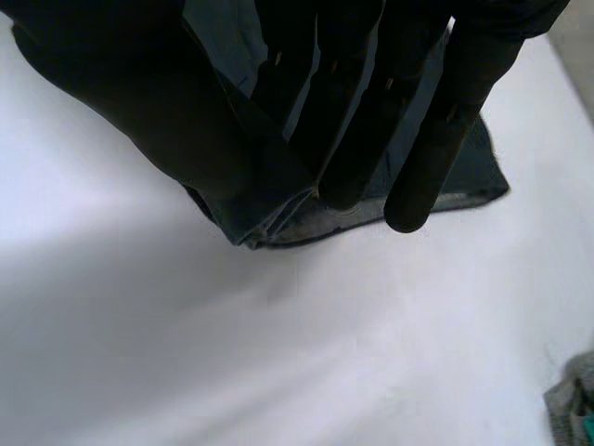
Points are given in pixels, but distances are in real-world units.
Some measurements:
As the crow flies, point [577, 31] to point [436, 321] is 23.5 inches.
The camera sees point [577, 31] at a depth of 23.3 inches.
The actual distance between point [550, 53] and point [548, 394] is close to 22.0 inches.
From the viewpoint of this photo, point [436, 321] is 11.8 inches away.
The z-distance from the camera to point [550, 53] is 24.0 inches.
